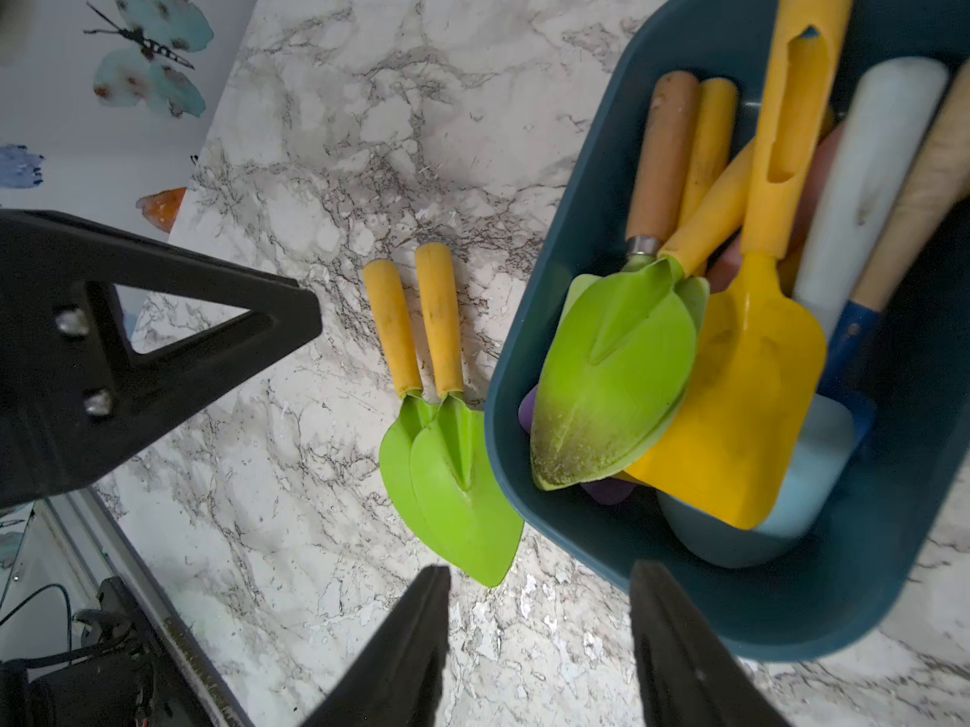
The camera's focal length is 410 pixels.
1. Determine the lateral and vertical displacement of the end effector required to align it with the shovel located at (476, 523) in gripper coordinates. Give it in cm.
Left 3.3 cm; down 10.1 cm
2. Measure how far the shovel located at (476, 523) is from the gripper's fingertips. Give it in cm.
Approx. 15.6 cm
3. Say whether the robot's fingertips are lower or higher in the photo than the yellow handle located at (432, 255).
Lower
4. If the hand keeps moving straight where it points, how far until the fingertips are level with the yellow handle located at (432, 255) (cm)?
Approx. 21.2 cm
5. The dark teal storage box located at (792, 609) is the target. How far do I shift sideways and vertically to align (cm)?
Right 9.9 cm; down 6.0 cm
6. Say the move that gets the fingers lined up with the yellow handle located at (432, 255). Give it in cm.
Left 6.7 cm; up 2.4 cm
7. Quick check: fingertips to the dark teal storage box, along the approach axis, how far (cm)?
Approx. 3.7 cm
